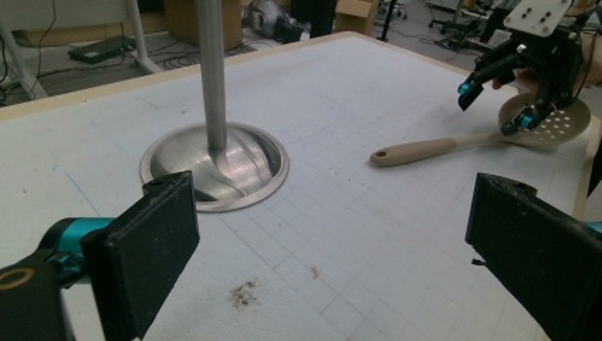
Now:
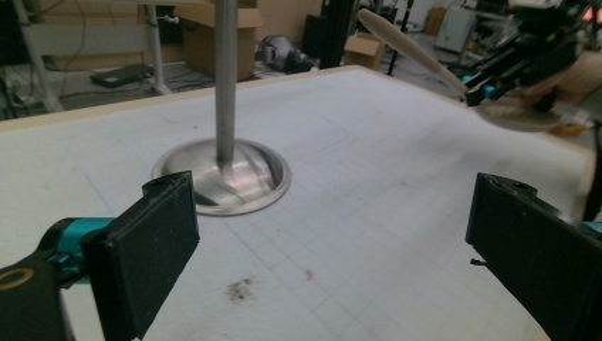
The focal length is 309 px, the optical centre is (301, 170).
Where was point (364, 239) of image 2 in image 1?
[369, 229]
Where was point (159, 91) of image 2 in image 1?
[144, 65]
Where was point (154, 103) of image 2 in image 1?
[136, 85]
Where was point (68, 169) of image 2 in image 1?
[48, 168]
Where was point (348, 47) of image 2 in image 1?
[339, 9]
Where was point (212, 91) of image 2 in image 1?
[198, 70]
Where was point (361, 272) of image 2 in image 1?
[369, 266]
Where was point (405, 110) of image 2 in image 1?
[404, 80]
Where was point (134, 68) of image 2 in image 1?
[114, 41]
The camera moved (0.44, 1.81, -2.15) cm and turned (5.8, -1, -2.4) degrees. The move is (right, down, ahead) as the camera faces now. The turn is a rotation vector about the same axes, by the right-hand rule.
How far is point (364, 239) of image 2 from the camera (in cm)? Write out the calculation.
Same point in image 1: (369, 229)
Lens distortion: small
With the camera's turn undone = (369, 229) rotated by (-5.8, 1, 2.4) degrees = (373, 266)
Disparity in y = 266 - 239 = 27 px
Pixels from centre = 266 - 170 = 96 px
Depth = (focal length * move down - pixels from centre * move ahead) / disparity = (309 * 1.81 - 96 * (-2.15)) / 27 = (559.29 - (-206.4)) / 27 = 765.69 / 27 = 28.4 cm
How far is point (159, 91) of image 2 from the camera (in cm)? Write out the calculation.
Same point in image 1: (144, 65)
Lens distortion: small
With the camera's turn undone = (144, 65) rotated by (-5.8, 1, 2.4) degrees = (159, 94)
Disparity in y = 94 - 91 = 3 px, too small to triangulate
Depth ~ 190.5 cm
